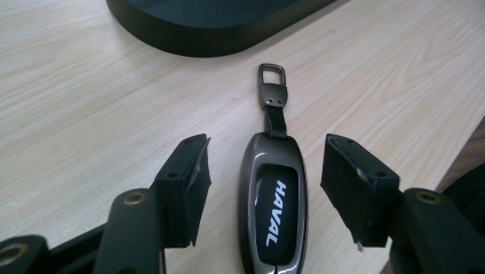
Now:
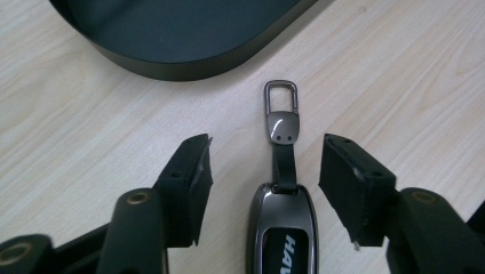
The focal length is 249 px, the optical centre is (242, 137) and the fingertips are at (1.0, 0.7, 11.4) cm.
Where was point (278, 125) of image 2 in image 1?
[270, 92]
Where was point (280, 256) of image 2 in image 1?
[272, 198]
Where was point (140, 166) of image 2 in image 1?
[142, 115]
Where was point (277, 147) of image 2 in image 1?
[269, 109]
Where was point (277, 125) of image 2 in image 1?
[269, 92]
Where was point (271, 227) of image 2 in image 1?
[264, 164]
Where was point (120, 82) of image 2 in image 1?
[137, 51]
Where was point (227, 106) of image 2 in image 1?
[226, 79]
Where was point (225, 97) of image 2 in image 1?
[226, 72]
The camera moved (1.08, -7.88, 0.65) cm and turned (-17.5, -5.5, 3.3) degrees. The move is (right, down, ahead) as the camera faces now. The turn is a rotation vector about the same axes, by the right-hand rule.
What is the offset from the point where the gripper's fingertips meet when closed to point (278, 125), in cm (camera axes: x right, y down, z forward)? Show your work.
Match in image 1: (270, 92)
Lens distortion: small
Without the rotation = (270, 92) rotated by (17.5, 5.5, -3.3) degrees = (294, 2)
Shift in y = 2 - 125 = -123 px
Pixels from centre = 2 - 137 = -135 px
Depth = (focal length * move down - pixels from centre * move ahead) / shift = (249 * (-7.88) - (-135) * 0.65) / (-123) = (-1962.12 - (-87.75)) / (-123) = -1874.37 / (-123) = 15.2 cm
Right of the camera = (x - centre x) * depth / focal length = (278 - 242) * 15.2 / 249 = 2.2 cm
Down from the camera = (y - centre y) * depth / focal length = (125 - 137) * 15.2 / 249 = -0.7 cm
From the fingertips = (right, down, depth) - fingertips = (2.2, -0.7, 15.2) - (1.0, 0.7, 11.4) = (1.2, -1.4, 3.8) cm
Would closing now pinch that exact spot? no
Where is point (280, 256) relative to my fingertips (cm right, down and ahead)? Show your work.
Match in image 1: (272, 198)
Lens distortion: small
Without the rotation = (272, 198) rotated by (17.5, 5.5, -3.3) degrees = (297, 119)
Shift in y = 119 - 256 = -137 px
Pixels from centre = 119 - 137 = -18 px
Depth = (focal length * move down - pixels from centre * move ahead) / shift = (249 * (-7.88) - (-18) * 0.65) / (-137) = (-1962.12 - (-11.7)) / (-137) = -1950.42 / (-137) = 14.2 cm
Right of the camera = (x - centre x) * depth / focal length = (280 - 242) * 14.2 / 249 = 2.2 cm
Down from the camera = (y - centre y) * depth / focal length = (256 - 137) * 14.2 / 249 = 6.8 cm
From the fingertips = (right, down, depth) - fingertips = (2.2, 6.8, 14.2) - (1.0, 0.7, 11.4) = (1.2, 6.1, 2.8) cm
Would closing now pinch that exact spot? no
